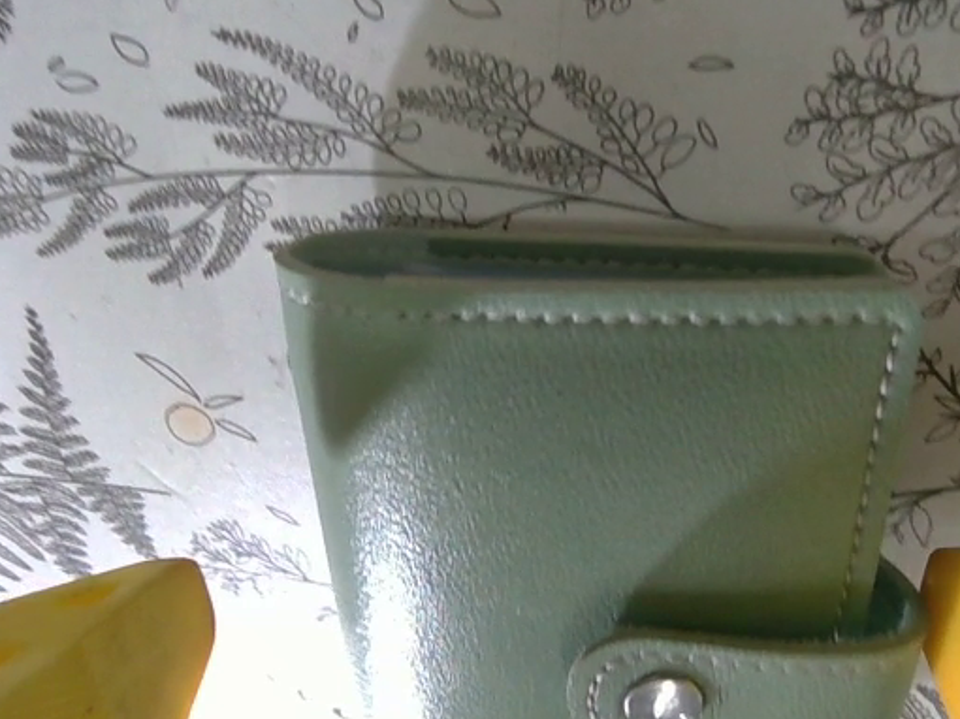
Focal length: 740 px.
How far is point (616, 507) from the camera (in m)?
0.08
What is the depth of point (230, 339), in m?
0.11
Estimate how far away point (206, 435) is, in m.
0.12
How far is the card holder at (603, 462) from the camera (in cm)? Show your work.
True span: about 6.6 cm
Edge pixels: (318, 499), (888, 492)
Apparent span = sqrt((888 - 318)^2 + (499 - 492)^2) = 570 px
Depth = focal length * true span / apparent span = 740 * 6.6 / 570 = 8.6 cm
